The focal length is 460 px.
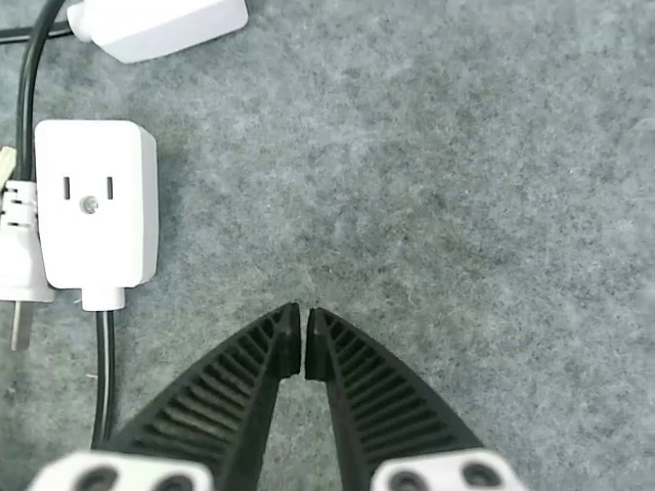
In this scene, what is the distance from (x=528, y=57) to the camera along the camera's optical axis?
183mm

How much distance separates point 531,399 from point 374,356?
87mm

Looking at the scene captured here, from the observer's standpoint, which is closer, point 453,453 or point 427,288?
point 453,453

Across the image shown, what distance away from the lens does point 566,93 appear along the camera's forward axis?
182 millimetres

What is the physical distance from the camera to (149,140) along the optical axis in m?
0.151

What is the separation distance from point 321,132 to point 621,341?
0.132 metres

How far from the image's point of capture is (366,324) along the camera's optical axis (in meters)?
0.161

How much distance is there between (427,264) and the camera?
16.6 centimetres

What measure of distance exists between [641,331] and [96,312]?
0.191 metres

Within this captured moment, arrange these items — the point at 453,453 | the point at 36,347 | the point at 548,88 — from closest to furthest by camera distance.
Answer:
the point at 453,453 < the point at 36,347 < the point at 548,88

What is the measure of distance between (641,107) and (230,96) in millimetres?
160

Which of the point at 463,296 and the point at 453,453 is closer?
the point at 453,453

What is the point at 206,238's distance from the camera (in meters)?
0.161

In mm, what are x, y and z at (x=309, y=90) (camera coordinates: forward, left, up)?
(172, 5, 55)

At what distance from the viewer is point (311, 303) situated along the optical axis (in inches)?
6.33

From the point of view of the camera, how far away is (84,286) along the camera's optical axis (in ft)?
0.484

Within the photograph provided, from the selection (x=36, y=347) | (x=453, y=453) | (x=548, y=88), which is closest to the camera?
(x=453, y=453)

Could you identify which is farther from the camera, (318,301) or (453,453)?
(318,301)

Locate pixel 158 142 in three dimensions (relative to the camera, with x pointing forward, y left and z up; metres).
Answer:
(0.164, 0.058, 0.034)

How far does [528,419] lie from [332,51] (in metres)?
0.150

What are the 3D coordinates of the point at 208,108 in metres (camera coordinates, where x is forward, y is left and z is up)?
(0.168, 0.041, 0.047)

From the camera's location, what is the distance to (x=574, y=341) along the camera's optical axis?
16.7 centimetres

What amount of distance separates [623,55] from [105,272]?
8.30 inches
